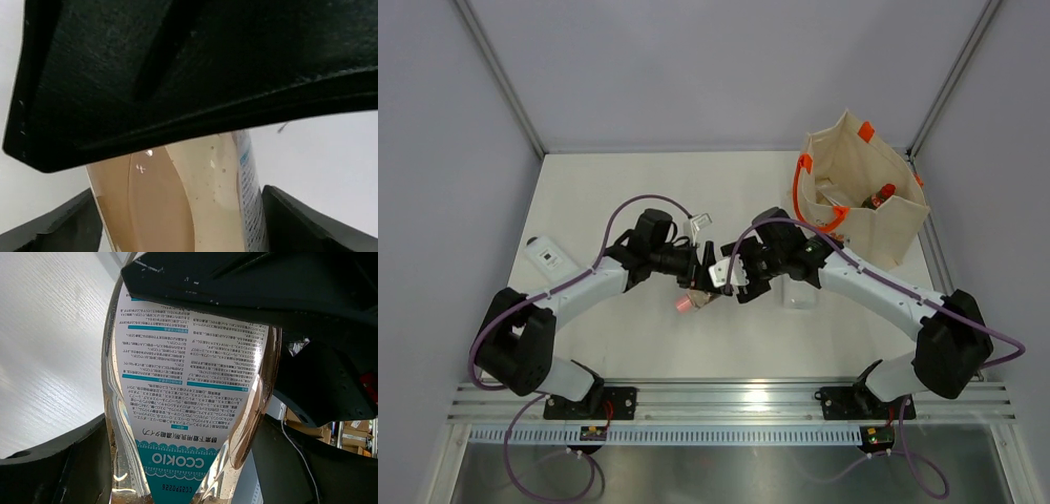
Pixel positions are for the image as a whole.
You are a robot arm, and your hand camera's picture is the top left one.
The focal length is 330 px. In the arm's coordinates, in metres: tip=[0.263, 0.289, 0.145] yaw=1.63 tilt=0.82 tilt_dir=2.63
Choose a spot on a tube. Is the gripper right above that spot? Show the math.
Tube: at (182, 238)
Going straight down, the gripper lands at: (181, 192)
Offset right in the picture ≈ -0.023 m
Offset up in the picture ≈ 0.001 m
Picture right, in the arm's axes = (cos(yaw), sin(yaw)) = (cos(1.63), sin(1.63)) = (-0.059, 0.998)
Picture up, in the arm's axes = (-sin(yaw), cos(yaw)) = (-0.998, -0.059)
Move = offset right * picture right + offset up * picture up = -0.023 * (-0.059, 0.998) + 0.001 * (-0.998, -0.059) = (0.000, -0.023) m
Target = tip + move = (0.263, 0.289) + (0.000, -0.023) = (0.263, 0.266) m
Distance to move = sqrt(0.000^2 + (-0.023)^2) = 0.023 m
Lined up (within 0.02 m)? 0.023 >= 0.02, so no
